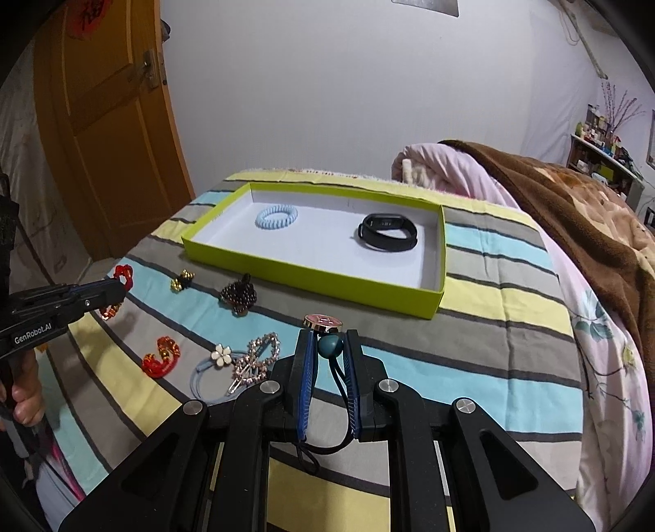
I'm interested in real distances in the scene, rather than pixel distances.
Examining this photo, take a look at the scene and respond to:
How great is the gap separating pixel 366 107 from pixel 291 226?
3.610 ft

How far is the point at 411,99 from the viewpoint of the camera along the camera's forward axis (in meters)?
1.01

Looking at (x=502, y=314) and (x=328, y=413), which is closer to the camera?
(x=328, y=413)

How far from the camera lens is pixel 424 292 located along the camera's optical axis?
7.07 inches

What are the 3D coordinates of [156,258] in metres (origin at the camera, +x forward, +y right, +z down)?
(0.284, -0.226, -0.022)

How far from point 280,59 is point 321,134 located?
45.8 cm

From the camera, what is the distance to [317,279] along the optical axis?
0.21 metres

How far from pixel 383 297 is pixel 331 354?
0.313 ft

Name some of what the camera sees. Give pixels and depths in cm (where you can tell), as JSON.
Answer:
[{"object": "wooden door", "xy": [110, 135]}, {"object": "pink round charm", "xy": [323, 321], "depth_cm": 12.8}, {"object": "flower tie", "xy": [223, 354]}, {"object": "teal bead", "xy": [330, 346], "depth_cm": 11.6}]

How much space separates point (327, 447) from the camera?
133 millimetres

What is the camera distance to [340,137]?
1.16 meters

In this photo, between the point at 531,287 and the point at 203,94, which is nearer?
the point at 531,287

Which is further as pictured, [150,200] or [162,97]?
[150,200]

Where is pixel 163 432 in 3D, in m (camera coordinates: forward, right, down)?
(0.048, -0.044, 0.043)

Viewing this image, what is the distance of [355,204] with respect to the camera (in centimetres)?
31.7

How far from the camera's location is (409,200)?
28.8 centimetres

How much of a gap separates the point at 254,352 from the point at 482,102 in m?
1.64

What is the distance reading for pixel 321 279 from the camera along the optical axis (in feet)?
0.68
